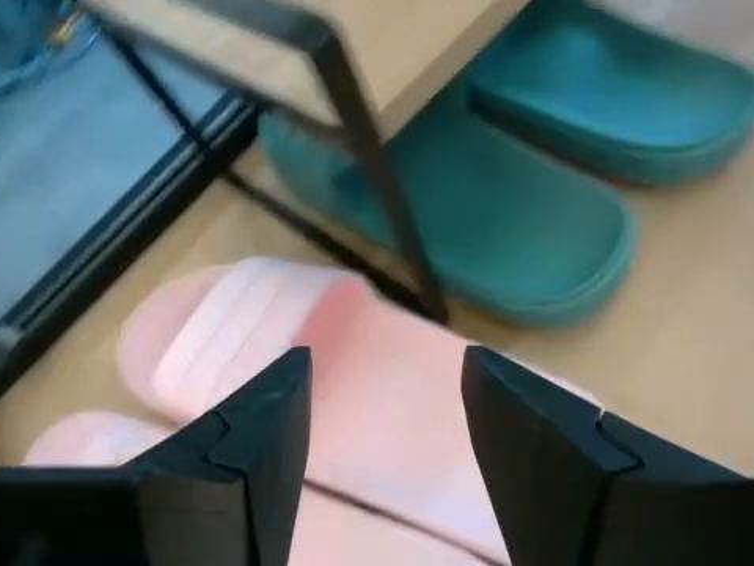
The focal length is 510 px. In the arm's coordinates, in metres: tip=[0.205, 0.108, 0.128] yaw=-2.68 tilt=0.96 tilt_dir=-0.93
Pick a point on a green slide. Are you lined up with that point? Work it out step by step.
Green slide: pixel (608, 93)
Where the gripper would land, going straight down: (431, 489)
Gap right in the image ≈ 0.117 m
Gap up in the image ≈ 0.194 m
Image right, in the arm's axes = (cos(yaw), sin(yaw)) = (cos(-2.68), sin(-2.68)) = (-0.895, -0.445)
Image up, in the arm's axes = (-sin(yaw), cos(yaw)) = (0.445, -0.895)
Move = gap right × image right + gap up × image up = 0.117 × (-0.895, -0.445) + 0.194 × (0.445, -0.895) = (-0.018, -0.226) m
New position = tip + move = (0.205, 0.108) + (-0.018, -0.226) = (0.187, -0.118) m
Length of the move = √((-0.018)² + (-0.226)²) = 0.227 m
Lined up (within 0.02 m)? 0.227 ≥ 0.02, so no
